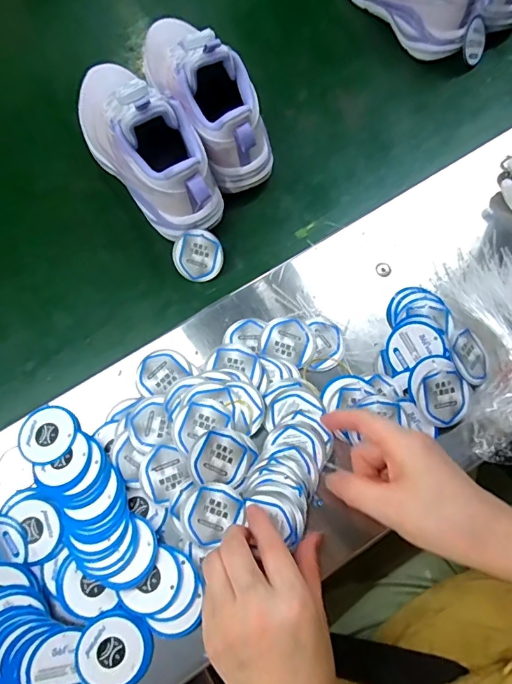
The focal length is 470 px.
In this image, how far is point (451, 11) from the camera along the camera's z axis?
0.485 meters

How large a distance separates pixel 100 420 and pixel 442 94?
1.644ft

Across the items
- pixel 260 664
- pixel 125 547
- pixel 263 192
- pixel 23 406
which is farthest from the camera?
pixel 263 192

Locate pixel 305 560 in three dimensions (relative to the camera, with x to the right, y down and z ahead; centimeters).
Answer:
(3.6, 15.6, 33.5)

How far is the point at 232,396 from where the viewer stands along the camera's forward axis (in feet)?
1.270

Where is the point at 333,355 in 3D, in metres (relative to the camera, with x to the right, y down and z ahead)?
(0.067, 0.011, 0.403)

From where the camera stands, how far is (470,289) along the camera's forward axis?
41.7cm

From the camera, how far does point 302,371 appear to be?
15.77 inches

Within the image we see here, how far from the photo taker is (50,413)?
1.293 ft

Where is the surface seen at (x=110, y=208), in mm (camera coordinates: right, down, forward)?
(-147, -134, 472)

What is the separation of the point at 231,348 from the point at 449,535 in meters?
0.216

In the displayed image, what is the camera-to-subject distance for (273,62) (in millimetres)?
544

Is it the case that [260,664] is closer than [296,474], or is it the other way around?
[260,664]

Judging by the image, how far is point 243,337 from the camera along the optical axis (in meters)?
0.411

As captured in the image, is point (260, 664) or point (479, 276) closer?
point (260, 664)

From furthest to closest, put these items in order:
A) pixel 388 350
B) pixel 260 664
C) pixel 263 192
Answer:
pixel 263 192 → pixel 388 350 → pixel 260 664

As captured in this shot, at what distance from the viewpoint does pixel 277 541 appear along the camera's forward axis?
32.2 cm

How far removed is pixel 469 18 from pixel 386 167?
0.184 m

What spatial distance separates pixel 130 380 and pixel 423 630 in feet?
1.051

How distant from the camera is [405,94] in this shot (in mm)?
530

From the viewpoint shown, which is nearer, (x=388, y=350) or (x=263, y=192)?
(x=388, y=350)

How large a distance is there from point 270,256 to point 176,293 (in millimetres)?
100

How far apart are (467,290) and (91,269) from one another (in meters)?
0.352
